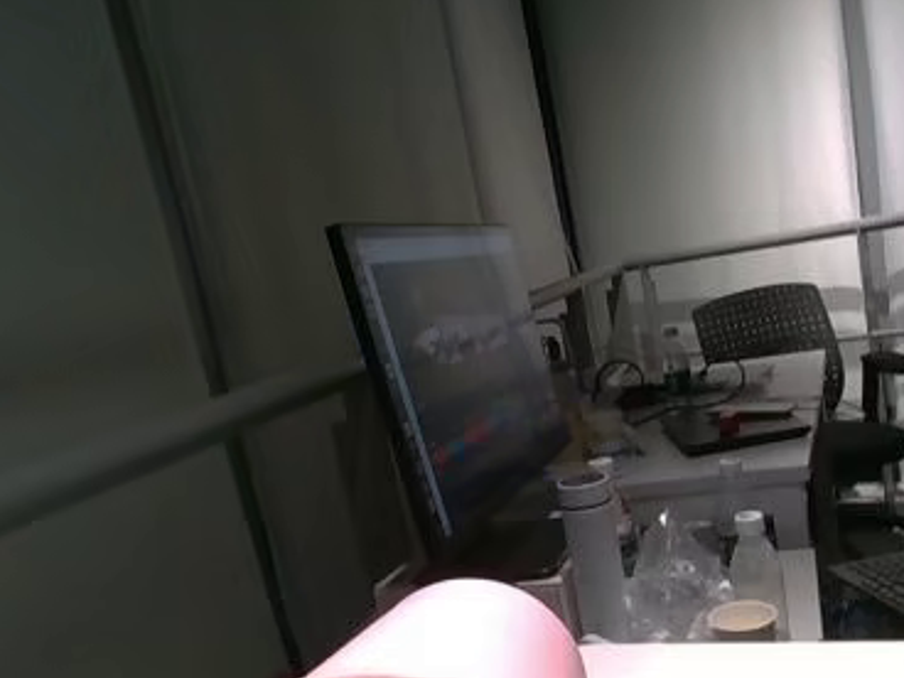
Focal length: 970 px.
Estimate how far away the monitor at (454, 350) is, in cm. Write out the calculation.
True span ≈ 35.8 cm
Edge pixels: (415, 226), (503, 505)
Span in pixels = sqrt((503 - 415)^2 + (505 - 226)^2) = 293 px
Distance from the camera = focal length * true span / span in pixels = 970 * 35.8 / 293 = 118.5 cm
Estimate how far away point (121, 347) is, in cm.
116.0
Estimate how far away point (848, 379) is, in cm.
298.1
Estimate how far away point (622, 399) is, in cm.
212.0
